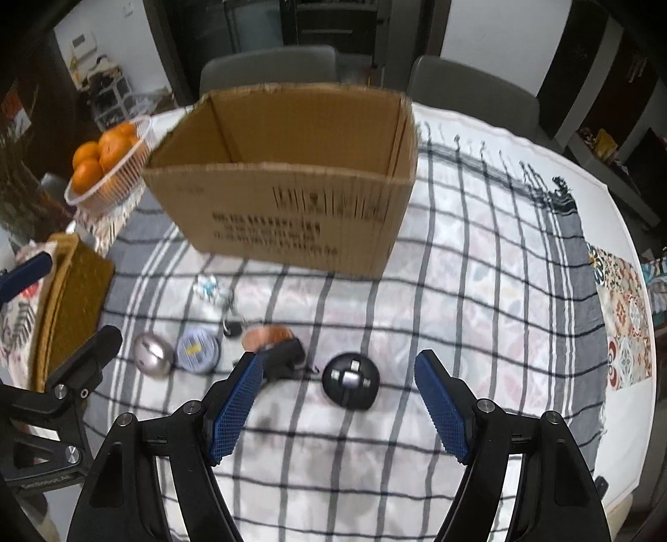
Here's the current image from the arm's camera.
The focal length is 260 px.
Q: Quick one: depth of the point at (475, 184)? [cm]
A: Looks like 35 centimetres.
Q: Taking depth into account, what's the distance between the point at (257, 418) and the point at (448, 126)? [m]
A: ~0.59 metres
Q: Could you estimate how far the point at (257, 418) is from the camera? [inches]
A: Maybe 9 inches.
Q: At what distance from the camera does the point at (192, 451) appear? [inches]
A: Close to 2 inches.
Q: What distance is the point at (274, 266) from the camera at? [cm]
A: I'd estimate 29 centimetres.
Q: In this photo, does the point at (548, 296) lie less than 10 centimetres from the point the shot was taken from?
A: No
